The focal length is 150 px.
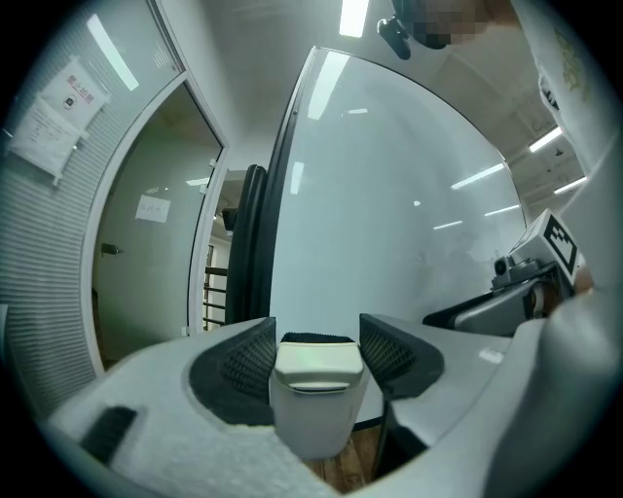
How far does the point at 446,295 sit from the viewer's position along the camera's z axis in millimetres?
168

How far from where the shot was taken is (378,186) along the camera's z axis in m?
0.169

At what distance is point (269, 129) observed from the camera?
1.477m

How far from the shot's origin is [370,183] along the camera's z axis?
0.549 ft

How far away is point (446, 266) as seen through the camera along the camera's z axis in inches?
6.84

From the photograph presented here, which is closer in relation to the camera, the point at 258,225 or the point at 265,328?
the point at 265,328

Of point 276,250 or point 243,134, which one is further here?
point 243,134

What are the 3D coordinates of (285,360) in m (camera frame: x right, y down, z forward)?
(-0.019, 0.076, 0.085)

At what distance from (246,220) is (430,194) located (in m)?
0.256

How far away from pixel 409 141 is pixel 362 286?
0.846ft

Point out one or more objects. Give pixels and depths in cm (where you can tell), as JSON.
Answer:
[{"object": "white eraser", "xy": [313, 384]}, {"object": "whiteboard", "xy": [389, 194], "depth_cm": 17.0}]

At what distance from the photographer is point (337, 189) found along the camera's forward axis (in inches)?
6.25

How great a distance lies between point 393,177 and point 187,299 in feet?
5.733

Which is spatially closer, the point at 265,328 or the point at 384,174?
the point at 265,328

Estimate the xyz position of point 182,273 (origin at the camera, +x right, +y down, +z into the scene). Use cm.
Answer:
(-120.8, 23.0, 107.4)

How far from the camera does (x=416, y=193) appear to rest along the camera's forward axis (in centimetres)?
17.9

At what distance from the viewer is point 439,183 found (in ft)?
0.631

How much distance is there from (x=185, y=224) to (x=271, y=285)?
1478 mm
